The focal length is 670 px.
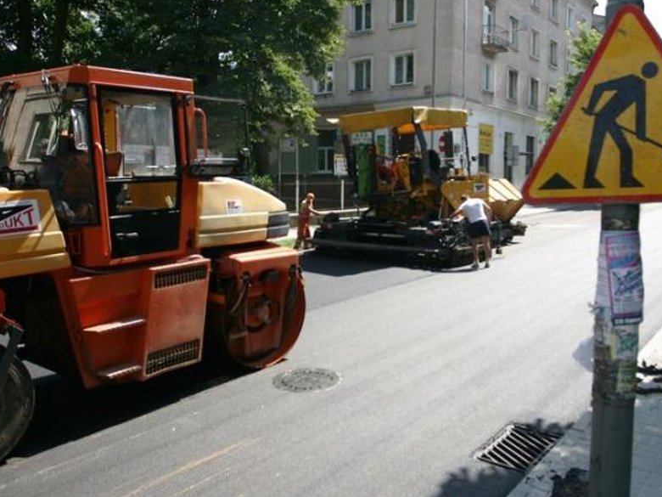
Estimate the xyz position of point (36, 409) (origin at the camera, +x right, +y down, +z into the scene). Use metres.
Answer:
(-2.44, 1.33, 5.55)

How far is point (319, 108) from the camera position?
38.8 m

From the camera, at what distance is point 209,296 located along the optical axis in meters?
6.38

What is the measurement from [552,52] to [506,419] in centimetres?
4732

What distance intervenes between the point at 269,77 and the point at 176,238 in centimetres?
1473

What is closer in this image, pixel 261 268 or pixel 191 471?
pixel 191 471

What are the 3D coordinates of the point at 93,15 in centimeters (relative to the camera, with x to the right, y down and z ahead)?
(-811, -795, 2288)

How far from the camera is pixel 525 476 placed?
4171 mm

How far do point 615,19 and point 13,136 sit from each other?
15.8ft

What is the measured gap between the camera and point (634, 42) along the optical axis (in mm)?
2602

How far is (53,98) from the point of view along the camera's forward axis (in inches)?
205

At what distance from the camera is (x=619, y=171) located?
8.59 ft

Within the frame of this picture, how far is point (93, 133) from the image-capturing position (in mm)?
5102

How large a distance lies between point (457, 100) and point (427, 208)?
20818 millimetres

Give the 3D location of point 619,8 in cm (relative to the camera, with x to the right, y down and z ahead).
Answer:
(116, -96, 268)

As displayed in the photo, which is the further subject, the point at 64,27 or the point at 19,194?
the point at 64,27

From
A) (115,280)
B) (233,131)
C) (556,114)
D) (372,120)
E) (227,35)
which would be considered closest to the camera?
(115,280)

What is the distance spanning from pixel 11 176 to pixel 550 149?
4.21 m

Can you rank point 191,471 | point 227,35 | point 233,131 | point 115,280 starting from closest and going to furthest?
point 191,471 < point 115,280 < point 233,131 < point 227,35

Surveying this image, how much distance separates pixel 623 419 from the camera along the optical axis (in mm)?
2702

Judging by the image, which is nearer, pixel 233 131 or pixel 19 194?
pixel 19 194

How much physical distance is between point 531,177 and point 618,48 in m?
0.60

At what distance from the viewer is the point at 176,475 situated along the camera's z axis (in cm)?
434
